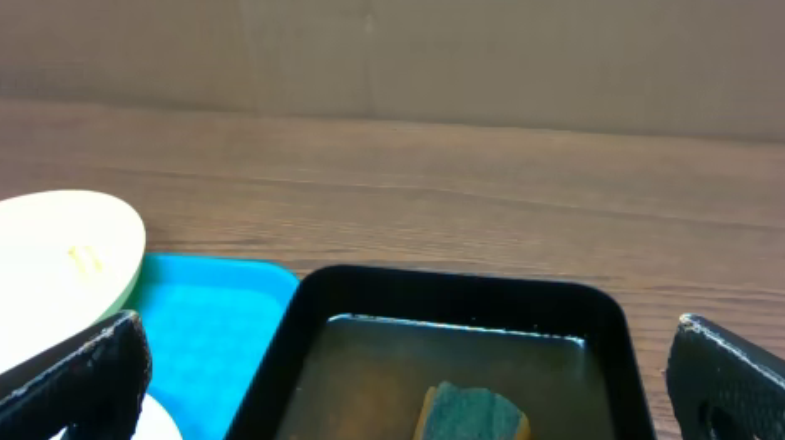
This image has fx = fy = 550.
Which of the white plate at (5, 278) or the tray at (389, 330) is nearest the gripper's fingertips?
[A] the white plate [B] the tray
[B] the tray
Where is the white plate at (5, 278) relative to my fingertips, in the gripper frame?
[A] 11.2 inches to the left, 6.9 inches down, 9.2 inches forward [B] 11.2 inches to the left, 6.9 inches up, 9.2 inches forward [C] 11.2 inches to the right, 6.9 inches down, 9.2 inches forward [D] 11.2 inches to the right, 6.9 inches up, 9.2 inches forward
[A] 11.2 inches to the left, 6.9 inches down, 9.2 inches forward
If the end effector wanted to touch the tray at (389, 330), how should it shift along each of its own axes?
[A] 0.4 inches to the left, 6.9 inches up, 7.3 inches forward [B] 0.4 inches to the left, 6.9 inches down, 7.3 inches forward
[B] 0.4 inches to the left, 6.9 inches down, 7.3 inches forward
